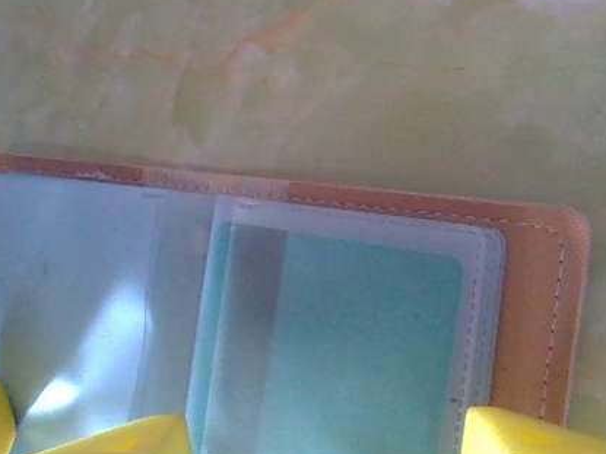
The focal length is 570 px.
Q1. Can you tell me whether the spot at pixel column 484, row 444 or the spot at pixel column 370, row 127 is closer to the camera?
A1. The spot at pixel column 484, row 444

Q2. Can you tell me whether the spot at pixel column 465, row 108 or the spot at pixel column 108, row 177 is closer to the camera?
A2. The spot at pixel column 465, row 108

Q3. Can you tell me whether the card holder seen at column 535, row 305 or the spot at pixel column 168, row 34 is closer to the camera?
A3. The card holder seen at column 535, row 305

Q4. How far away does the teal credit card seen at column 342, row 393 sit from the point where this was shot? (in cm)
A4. 10.9 cm

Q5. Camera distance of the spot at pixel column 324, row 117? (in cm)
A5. 12.4 cm

